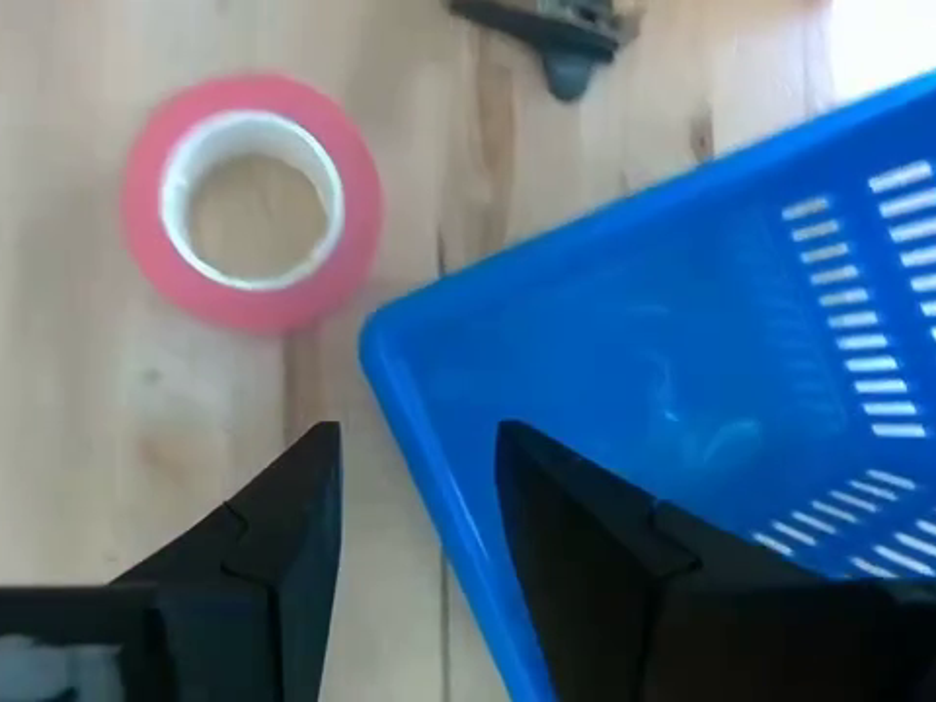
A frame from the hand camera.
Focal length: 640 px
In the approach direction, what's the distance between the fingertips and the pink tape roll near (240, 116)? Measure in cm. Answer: 6.6
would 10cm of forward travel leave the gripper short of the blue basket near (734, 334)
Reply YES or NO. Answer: NO
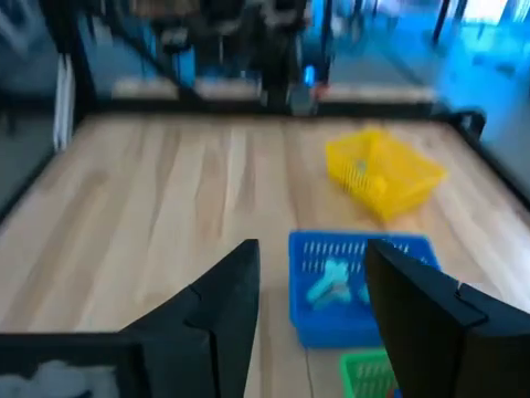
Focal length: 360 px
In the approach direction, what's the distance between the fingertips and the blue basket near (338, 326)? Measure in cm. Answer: 15.7
